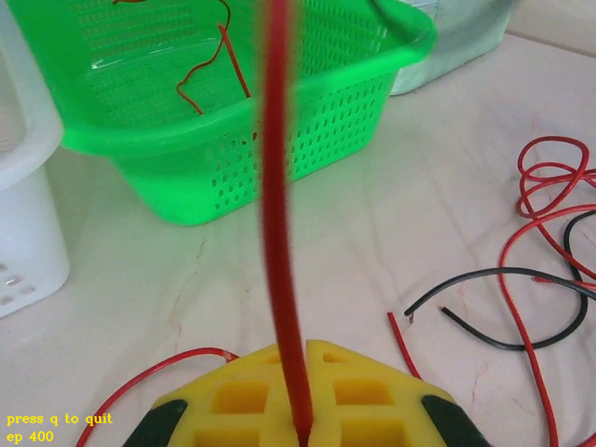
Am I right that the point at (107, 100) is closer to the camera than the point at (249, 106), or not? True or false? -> false
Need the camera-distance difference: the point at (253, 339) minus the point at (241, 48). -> -255 millimetres
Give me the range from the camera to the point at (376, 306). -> 211 millimetres
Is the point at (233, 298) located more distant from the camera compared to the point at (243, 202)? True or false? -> false
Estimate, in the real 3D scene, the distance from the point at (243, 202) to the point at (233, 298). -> 73 millimetres
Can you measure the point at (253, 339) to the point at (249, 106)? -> 121 millimetres
